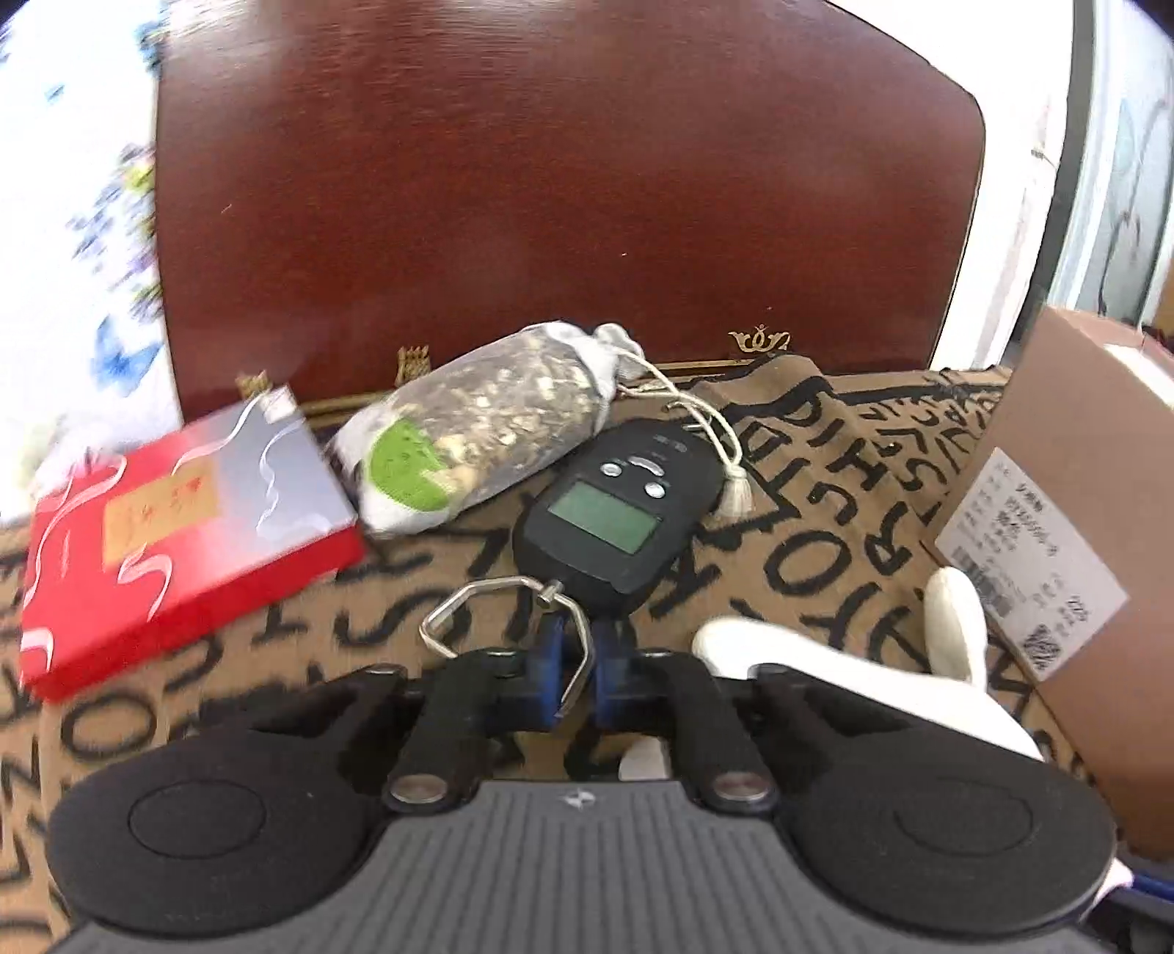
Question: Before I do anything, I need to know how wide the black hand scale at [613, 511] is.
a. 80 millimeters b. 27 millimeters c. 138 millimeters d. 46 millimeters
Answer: d

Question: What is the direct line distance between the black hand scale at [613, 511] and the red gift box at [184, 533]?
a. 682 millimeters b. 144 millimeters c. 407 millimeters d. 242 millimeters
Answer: b

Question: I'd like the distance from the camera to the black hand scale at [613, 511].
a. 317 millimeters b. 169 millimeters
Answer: b

